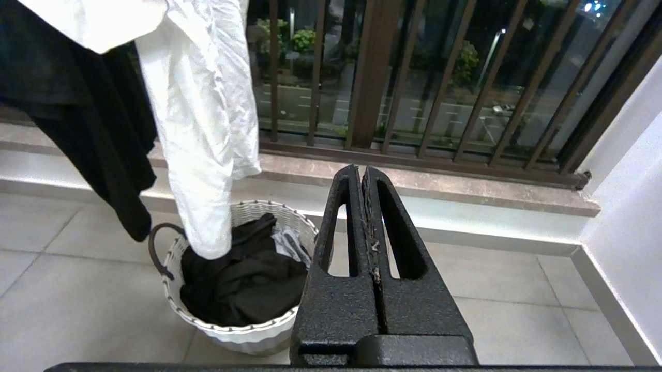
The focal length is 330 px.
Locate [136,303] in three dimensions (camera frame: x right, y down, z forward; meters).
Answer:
(-0.595, 0.357, 1.018)

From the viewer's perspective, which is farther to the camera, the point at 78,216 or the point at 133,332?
the point at 78,216

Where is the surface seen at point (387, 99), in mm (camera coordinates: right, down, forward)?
(181, -280, 1053)

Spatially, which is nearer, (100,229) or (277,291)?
(277,291)

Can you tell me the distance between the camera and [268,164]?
1129 mm

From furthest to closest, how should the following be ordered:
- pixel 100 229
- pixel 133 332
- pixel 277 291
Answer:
pixel 100 229, pixel 133 332, pixel 277 291

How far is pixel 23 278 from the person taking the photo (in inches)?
41.45

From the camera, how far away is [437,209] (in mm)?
1185

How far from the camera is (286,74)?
1026 mm

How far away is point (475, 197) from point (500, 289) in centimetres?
35.6

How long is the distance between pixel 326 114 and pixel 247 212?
42.6 cm

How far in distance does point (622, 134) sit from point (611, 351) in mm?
676

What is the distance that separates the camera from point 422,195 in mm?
1104

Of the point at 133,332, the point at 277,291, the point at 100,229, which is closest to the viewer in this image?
the point at 277,291

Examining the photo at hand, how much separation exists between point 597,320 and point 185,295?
4.225ft

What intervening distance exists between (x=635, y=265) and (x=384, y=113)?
0.923 meters

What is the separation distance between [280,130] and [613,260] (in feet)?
3.978

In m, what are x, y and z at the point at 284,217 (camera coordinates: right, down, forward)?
(-0.125, 0.081, 0.909)

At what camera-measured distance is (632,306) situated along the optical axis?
1.023 metres

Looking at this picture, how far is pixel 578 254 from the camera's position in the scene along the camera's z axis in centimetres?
122.5

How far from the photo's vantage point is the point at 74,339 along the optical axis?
933 millimetres

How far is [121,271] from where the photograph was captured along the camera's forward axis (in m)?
1.094

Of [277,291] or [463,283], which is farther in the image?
[463,283]
